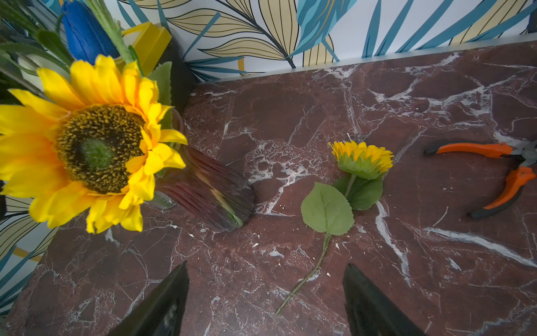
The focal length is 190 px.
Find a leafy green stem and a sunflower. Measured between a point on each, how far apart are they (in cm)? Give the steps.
Leafy green stem: at (327, 235), depth: about 28.5 cm
Sunflower: at (362, 160), depth: about 27.6 cm
Gap in the image plane: about 11.6 cm
Depth gap = 28.5 - 27.6 = 0.9 cm
Distance = sqrt(gap in the image plane^2 + depth gap^2) = sqrt(11.6^2 + 0.9^2) = 11.6 cm
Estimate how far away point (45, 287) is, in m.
0.467
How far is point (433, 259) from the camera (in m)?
0.247
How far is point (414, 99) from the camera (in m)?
0.345
